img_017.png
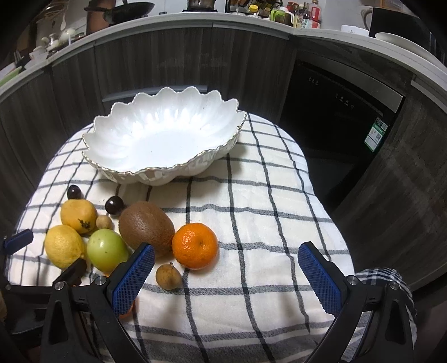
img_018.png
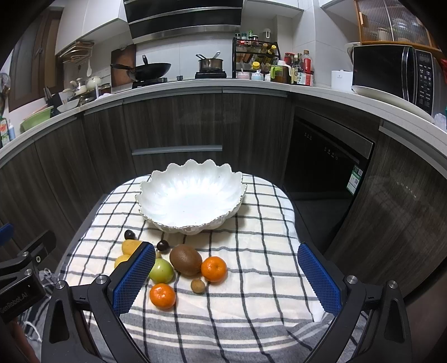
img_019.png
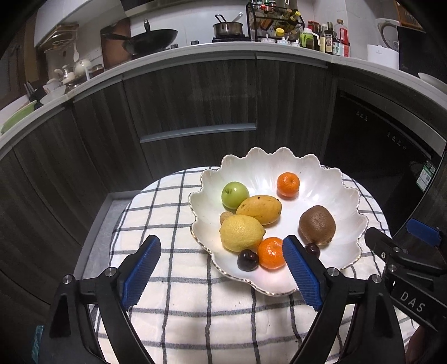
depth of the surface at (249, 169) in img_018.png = 108 centimeters
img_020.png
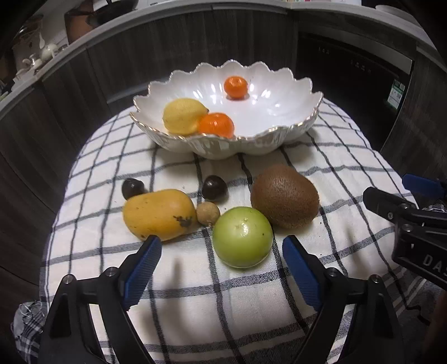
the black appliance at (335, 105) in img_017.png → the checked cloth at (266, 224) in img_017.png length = 49 centimeters
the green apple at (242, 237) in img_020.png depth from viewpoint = 11 centimeters
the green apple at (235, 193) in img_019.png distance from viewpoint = 29 centimeters
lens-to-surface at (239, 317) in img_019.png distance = 18 centimeters
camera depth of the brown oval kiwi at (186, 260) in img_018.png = 28 centimeters
